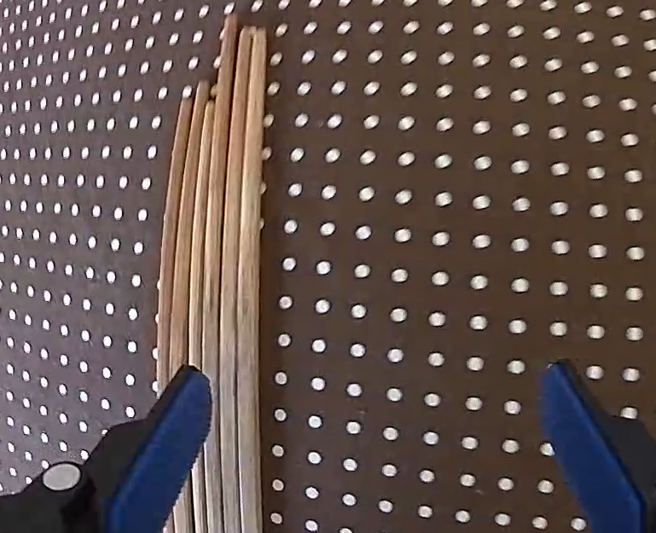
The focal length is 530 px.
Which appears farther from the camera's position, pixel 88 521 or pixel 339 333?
pixel 339 333

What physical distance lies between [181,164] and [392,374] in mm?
96

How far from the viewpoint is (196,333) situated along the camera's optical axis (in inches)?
6.31

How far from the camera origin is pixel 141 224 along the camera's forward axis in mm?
173

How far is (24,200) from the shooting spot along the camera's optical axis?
0.194m

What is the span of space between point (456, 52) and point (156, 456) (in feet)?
0.448

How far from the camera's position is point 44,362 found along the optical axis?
0.181 meters

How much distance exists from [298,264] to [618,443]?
4.04 inches

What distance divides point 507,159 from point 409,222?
3.4 centimetres

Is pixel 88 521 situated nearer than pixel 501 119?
Yes

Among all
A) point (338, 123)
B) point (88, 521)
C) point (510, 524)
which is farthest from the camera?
point (338, 123)

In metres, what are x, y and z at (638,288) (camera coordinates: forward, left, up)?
(0.128, -0.085, -0.007)

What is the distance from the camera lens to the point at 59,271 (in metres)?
0.183

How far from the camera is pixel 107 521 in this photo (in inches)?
2.70

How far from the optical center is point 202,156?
0.546 ft

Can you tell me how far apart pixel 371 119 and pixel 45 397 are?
0.158m

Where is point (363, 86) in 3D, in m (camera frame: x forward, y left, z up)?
(0.156, -0.011, 0.055)

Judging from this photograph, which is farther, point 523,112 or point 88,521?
point 523,112

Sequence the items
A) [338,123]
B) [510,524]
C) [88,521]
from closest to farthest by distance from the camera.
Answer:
[88,521] < [510,524] < [338,123]

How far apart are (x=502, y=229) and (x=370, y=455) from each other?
0.074 m

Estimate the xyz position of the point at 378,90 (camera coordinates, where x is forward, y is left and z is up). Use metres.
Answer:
(0.156, -0.015, 0.054)

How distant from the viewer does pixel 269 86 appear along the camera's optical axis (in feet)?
0.543

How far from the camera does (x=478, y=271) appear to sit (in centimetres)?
14.1
